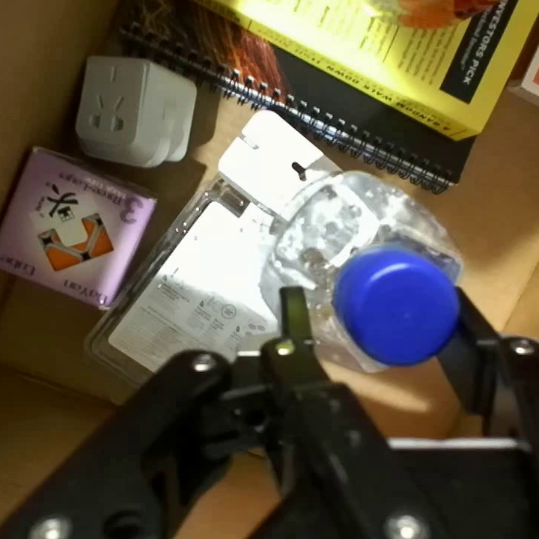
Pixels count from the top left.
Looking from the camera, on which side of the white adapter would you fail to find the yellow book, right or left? left
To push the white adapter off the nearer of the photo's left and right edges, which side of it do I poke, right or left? right
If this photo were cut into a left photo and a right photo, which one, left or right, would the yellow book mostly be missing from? left
